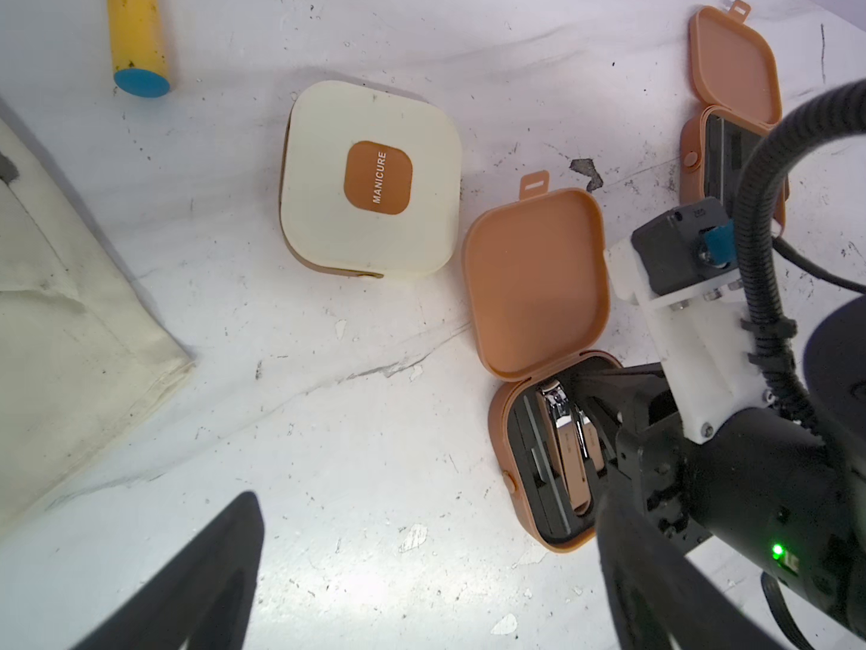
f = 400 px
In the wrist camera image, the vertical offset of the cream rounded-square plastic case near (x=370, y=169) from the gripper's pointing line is 3.8 centimetres up.
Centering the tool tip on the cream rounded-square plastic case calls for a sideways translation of 4.0 centimetres left.
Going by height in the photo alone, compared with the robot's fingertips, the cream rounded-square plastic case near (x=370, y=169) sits higher.
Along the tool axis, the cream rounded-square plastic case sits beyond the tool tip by 18.4 centimetres.
